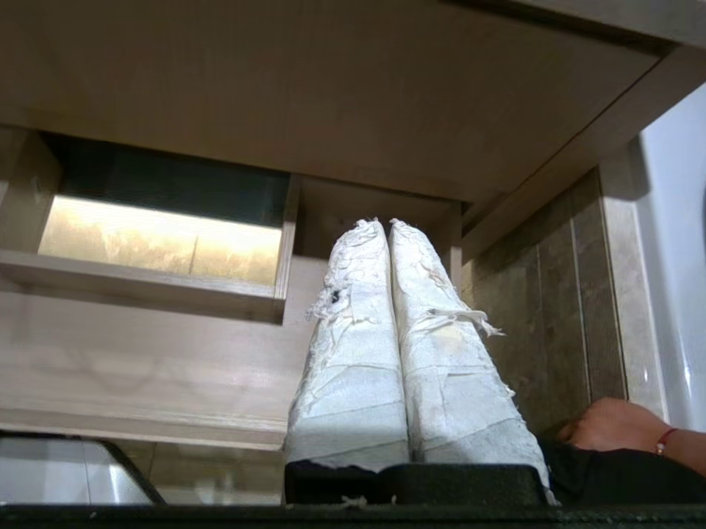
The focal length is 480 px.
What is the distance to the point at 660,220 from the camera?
565 mm

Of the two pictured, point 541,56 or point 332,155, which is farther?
point 332,155

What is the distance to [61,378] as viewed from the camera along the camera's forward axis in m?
0.678

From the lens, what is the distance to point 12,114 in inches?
21.69

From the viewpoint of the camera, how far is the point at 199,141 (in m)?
0.593

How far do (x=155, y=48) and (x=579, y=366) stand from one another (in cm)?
59.8

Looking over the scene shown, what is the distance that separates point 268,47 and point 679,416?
1.811 ft

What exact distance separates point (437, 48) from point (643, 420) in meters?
0.413

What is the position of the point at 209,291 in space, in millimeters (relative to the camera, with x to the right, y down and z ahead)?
(-210, 39, 695)

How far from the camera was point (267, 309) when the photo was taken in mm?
764

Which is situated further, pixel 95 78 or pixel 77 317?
pixel 77 317

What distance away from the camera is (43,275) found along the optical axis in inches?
26.22

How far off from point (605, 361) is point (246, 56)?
0.515 metres

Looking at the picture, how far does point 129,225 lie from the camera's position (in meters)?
0.839

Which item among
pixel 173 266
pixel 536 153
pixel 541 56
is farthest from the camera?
pixel 173 266

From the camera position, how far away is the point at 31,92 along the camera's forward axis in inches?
20.22

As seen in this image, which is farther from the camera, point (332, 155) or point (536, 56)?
point (332, 155)

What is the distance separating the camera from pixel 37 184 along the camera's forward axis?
2.400ft

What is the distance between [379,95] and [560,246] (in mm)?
345

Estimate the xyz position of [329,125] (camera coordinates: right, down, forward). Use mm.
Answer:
(-28, -163, 558)

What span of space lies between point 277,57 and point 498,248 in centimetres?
54.1

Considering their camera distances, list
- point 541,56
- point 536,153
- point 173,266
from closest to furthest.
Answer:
point 541,56, point 536,153, point 173,266

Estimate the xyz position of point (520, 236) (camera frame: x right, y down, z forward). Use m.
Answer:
(0.272, -0.046, 0.780)
